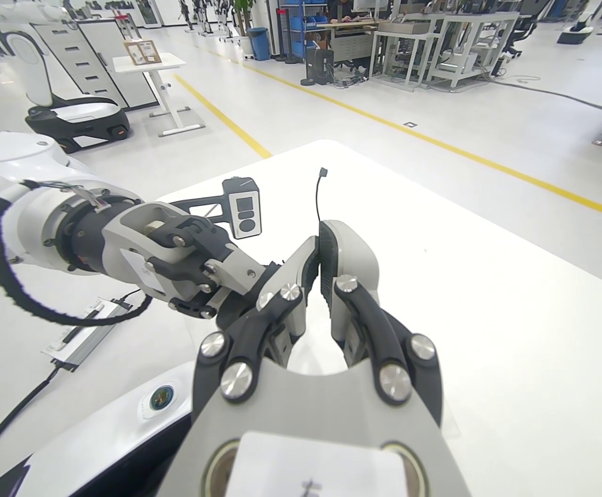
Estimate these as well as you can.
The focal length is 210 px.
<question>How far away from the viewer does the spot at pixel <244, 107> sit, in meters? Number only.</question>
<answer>2.904</answer>
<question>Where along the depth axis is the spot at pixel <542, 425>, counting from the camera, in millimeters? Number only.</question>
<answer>241</answer>
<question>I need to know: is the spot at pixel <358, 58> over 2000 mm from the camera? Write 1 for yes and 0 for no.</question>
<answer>1</answer>
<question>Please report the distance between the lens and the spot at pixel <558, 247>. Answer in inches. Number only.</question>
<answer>49.8</answer>
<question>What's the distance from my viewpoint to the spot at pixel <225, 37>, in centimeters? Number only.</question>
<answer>523.6</answer>
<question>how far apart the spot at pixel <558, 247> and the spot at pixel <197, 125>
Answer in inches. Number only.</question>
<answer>134.9</answer>
